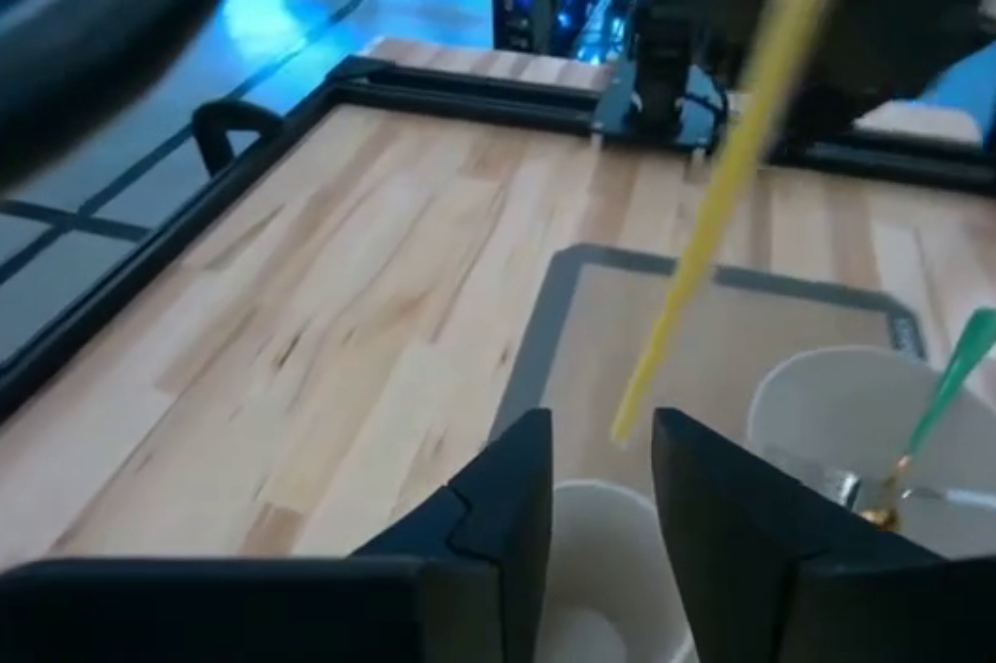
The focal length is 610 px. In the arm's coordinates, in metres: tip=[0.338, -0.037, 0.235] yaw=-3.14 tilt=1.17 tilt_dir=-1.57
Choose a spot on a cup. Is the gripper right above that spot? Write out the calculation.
Cup: pixel (635, 599)
Where the gripper would land: below the picture
Gap right in the picture ≈ 0.025 m
Gap up in the picture ≈ 0.049 m
Picture right, in the arm's axes = (cos(yaw), sin(yaw)) = (cos(-3.14), sin(-3.14)) = (-1.000, -0.002)
Picture up, in the arm's axes = (-sin(yaw), cos(yaw)) = (0.002, -1.000)
Move = gap right × picture right + gap up × picture up = 0.025 × (-1.000, -0.002) + 0.049 × (0.002, -1.000) = (-0.025, -0.049) m
New position = tip + move = (0.338, -0.037) + (-0.025, -0.049) = (0.313, -0.086) m
Distance to move = √((-0.025)² + (-0.049)²) = 0.055 m
Lined up (within 0.02 m)? 0.055 ≥ 0.02, so no
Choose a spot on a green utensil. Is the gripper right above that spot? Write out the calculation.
Green utensil: pixel (987, 321)
Where the gripper would land: below the picture
Gap right in the picture ≈ 0.234 m
Gap up in the picture ≈ 0.188 m
Picture right, in the arm's axes = (cos(yaw), sin(yaw)) = (cos(-3.14), sin(-3.14)) = (-1.000, -0.002)
Picture up, in the arm's axes = (-sin(yaw), cos(yaw)) = (0.002, -1.000)
Move = gap right × picture right + gap up × picture up = 0.234 × (-1.000, -0.002) + 0.188 × (0.002, -1.000) = (-0.234, -0.188) m
New position = tip + move = (0.338, -0.037) + (-0.234, -0.188) = (0.104, -0.225) m
Distance to move = √((-0.234)² + (-0.188)²) = 0.300 m
Lined up (within 0.02 m)? 0.300 ≥ 0.02, so no
